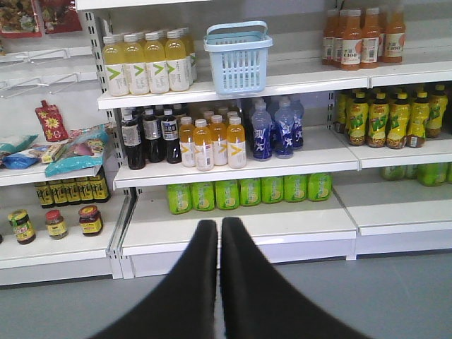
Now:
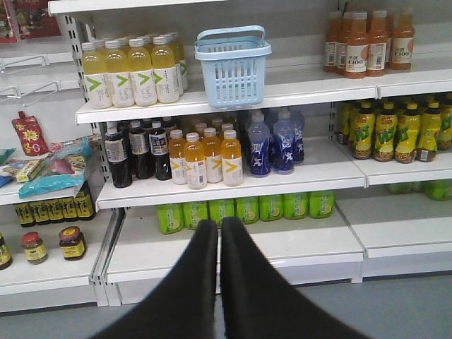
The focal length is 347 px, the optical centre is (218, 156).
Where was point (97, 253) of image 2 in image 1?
[112, 230]
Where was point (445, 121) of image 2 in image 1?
[434, 111]
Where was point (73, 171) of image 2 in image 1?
[92, 154]
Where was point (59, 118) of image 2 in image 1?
[78, 107]
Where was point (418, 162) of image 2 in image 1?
[408, 148]
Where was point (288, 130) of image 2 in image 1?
[288, 117]
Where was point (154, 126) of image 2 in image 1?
[166, 113]
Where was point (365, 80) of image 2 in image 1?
[359, 71]
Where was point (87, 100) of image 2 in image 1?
[104, 90]
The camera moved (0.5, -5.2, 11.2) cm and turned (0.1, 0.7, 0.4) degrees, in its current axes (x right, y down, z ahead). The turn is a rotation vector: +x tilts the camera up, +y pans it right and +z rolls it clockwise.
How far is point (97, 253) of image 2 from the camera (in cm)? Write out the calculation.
Match in image 1: (112, 230)
Lens distortion: small
Without the rotation = (112, 230) rotated by (-0.1, -0.7, -0.4) degrees = (108, 232)
Parallax in y = 232 - 253 = -21 px
Pixels from centre = 232 - 156 = 76 px
Depth = (focal length * move down - pixels from centre * move ahead) / parallax = (347 * (-5.2) - 76 * 11.2) / (-21) = (-1804.4 - 851.2) / (-21) = -2655.6 / (-21) = 126.5 cm
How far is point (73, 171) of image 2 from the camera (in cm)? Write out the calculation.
Match in image 1: (92, 154)
Lens distortion: small
Without the rotation = (92, 154) rotated by (-0.1, -0.7, -0.4) degrees = (87, 155)
Parallax in y = 155 - 171 = -16 px
Pixels from centre = 155 - 156 = -1 px
Depth = (focal length * move down - pixels from centre * move ahead) / parallax = (347 * (-5.2) - (-1) * 11.2) / (-16) = (-1804.4 - (-11.2)) / (-16) = -1793.2 / (-16) = 112.1 cm
